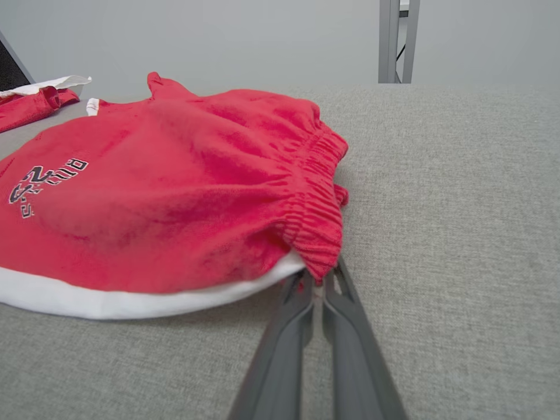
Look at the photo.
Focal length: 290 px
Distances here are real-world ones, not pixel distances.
distance from the spot at pixel 215,55 to the spot at pixel 396,166 = 63cm.
depth at the spot at pixel 7,261 = 18cm.
Euclidean the spot at pixel 169,313–the spot at pixel 7,261 = 12cm.
the spot at pixel 396,166 camera depth = 18cm.
the spot at pixel 545,47-the spot at pixel 169,313 closer to camera = The spot at pixel 169,313.
farthest of the spot at pixel 177,256 and the spot at pixel 215,55 = The spot at pixel 215,55.
depth to the spot at pixel 553,258 = 11cm.
